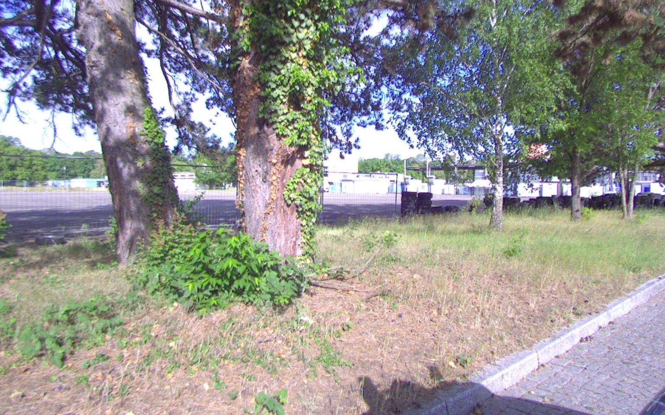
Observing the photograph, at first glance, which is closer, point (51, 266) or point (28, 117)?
point (51, 266)

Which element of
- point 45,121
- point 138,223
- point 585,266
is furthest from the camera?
point 45,121

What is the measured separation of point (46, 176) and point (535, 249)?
11.0 meters

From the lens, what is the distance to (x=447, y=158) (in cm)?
1318

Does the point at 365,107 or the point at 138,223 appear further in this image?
the point at 365,107

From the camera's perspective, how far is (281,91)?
14.5ft

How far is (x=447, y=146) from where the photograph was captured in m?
13.3

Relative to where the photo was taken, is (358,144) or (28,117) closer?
(28,117)

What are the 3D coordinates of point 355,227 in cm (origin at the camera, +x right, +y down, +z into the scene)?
(58, 49, 1074)

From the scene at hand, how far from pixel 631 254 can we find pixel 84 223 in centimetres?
1021

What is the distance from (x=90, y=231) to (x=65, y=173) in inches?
129

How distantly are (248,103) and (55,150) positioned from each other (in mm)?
9026

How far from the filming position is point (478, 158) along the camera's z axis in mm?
14824

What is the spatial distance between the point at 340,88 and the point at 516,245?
494 centimetres

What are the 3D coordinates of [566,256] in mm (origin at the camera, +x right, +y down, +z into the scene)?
(3843, 777, 7206)

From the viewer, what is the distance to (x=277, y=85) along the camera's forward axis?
14.5 feet

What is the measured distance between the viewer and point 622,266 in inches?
289

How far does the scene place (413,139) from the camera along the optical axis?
1318cm

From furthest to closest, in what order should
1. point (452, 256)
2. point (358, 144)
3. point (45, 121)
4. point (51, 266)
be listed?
point (358, 144) → point (45, 121) → point (452, 256) → point (51, 266)

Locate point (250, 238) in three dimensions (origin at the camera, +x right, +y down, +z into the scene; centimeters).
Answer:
(-80, 29, 415)

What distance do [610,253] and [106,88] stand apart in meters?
8.63

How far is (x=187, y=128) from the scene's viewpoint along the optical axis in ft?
34.4

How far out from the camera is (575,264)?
676 cm
